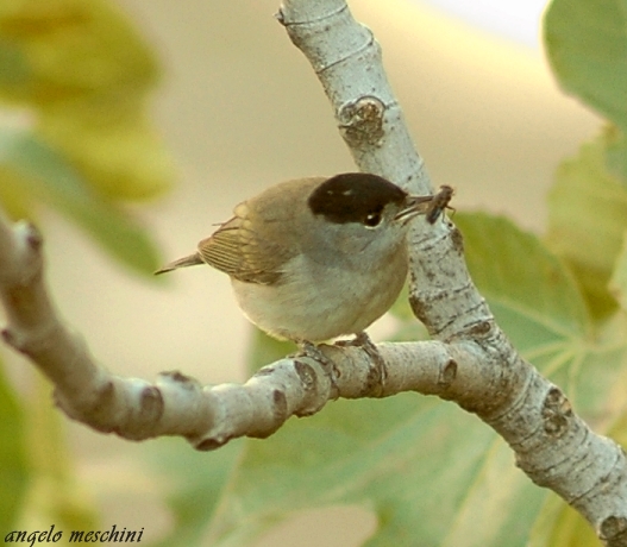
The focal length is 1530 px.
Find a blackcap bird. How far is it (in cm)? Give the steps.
Pixel: (317, 253)
Edge pixels: (157, 272), (445, 206)
Size in the image = √((445 − 157)² + (272 − 206)²) = 295 px
True size ≈ 8.9 cm
Depth = focal length × true size / size in the image = 1530 × 8.9 / 295 = 46.2 cm
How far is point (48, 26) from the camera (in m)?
0.539
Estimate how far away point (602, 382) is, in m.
0.456
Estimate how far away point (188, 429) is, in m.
0.306
